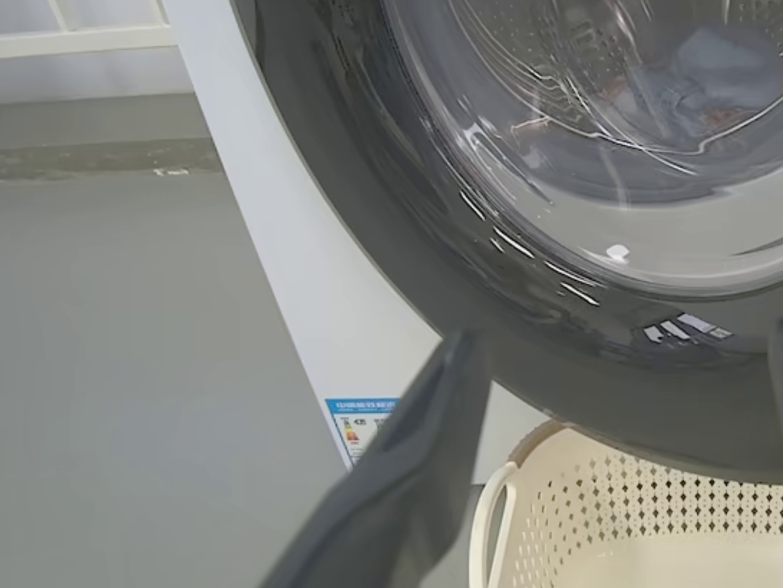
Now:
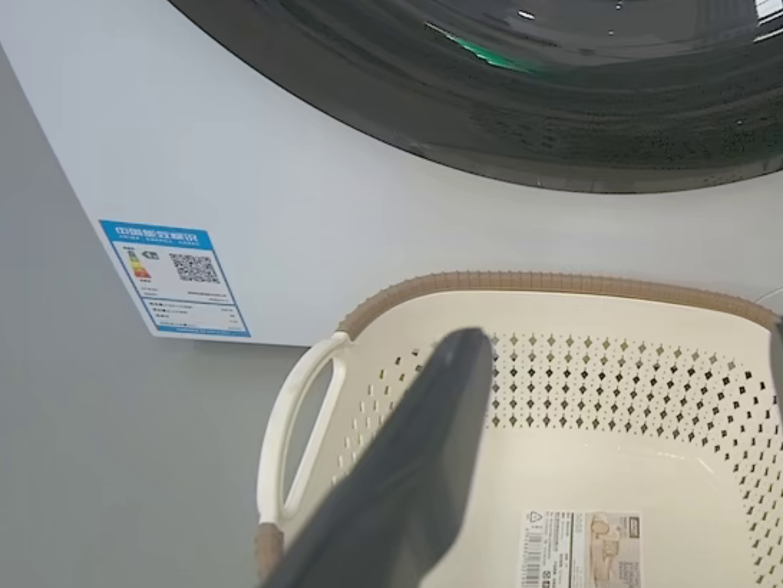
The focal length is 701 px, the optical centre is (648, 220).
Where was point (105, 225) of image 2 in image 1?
[329, 403]
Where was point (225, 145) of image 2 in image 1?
[413, 328]
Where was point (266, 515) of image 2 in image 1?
out of view
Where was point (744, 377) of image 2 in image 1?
out of view
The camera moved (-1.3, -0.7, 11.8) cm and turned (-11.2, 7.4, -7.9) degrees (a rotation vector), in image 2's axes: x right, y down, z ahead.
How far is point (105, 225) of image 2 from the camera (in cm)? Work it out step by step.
In image 1: (329, 403)
Lens distortion: too large to triangulate
Depth by eye ≈ 41.1 cm
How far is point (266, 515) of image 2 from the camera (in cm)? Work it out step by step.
In image 1: out of view, so can't triangulate
Depth by eye ≈ 29.4 cm
